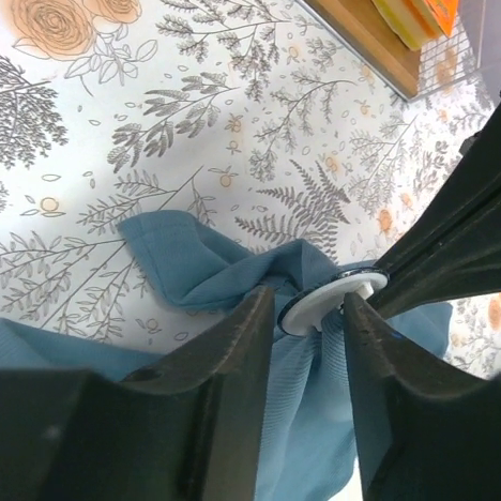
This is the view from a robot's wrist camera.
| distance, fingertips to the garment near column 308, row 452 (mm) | 194 |
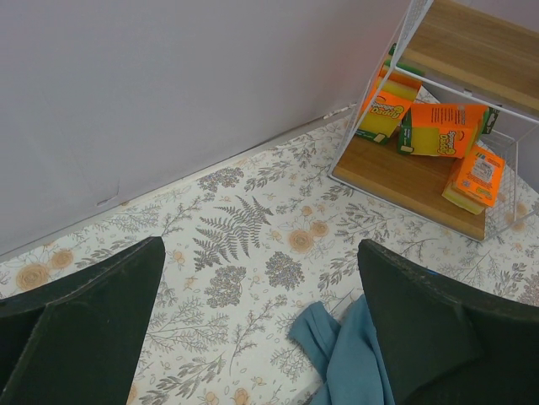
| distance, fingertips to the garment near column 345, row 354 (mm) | 336 |
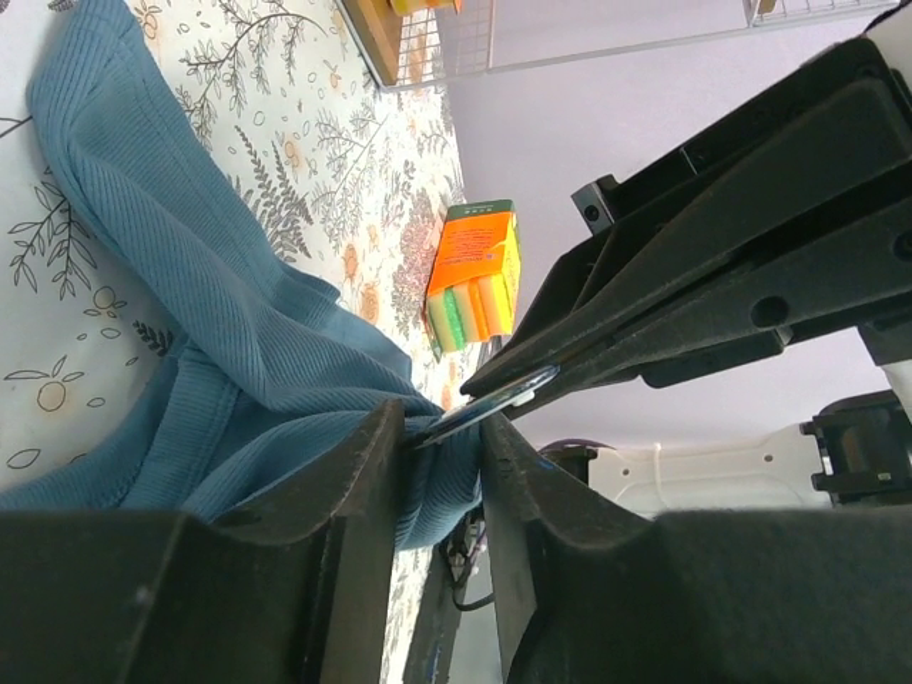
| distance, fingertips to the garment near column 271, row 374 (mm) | 63 |
